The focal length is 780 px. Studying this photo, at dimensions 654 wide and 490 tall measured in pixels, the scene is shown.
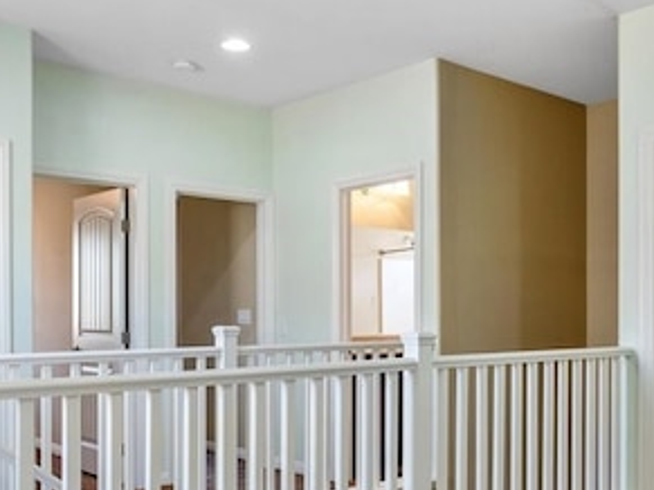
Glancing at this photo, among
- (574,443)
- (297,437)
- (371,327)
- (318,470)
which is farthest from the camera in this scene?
(371,327)

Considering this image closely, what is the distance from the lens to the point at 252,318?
5915 millimetres

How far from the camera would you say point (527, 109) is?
5.24 metres

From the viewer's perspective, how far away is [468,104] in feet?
15.9

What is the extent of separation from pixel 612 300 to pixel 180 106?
3.24 m

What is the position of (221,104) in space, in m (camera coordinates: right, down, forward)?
(-0.73, -0.97, 5.59)

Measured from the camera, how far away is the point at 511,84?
16.9 ft

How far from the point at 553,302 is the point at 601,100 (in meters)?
1.48

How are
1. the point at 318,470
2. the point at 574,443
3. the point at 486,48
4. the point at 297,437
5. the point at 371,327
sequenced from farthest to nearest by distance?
the point at 371,327, the point at 297,437, the point at 486,48, the point at 574,443, the point at 318,470

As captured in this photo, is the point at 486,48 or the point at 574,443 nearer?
the point at 574,443

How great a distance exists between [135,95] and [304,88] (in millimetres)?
1099

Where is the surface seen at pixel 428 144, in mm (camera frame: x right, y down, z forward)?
(609, -585, 4697)

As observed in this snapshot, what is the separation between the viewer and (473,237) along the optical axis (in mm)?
4787

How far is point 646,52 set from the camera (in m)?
3.78

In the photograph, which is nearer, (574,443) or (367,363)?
(367,363)

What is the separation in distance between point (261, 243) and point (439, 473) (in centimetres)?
291

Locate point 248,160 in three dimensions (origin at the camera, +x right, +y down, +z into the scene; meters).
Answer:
(-0.56, -0.59, 5.71)

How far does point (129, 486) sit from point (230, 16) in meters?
2.40

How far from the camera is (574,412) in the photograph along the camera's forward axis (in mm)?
3467

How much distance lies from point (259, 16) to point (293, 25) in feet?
0.67

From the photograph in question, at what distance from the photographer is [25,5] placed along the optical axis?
3.88 metres

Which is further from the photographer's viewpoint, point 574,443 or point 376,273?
point 376,273

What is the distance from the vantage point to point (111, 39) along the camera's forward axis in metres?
4.37
